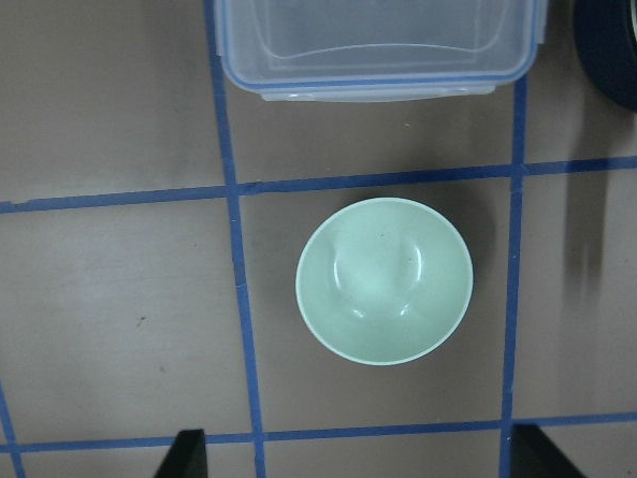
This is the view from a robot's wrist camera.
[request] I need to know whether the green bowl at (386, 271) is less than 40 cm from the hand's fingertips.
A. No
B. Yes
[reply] B
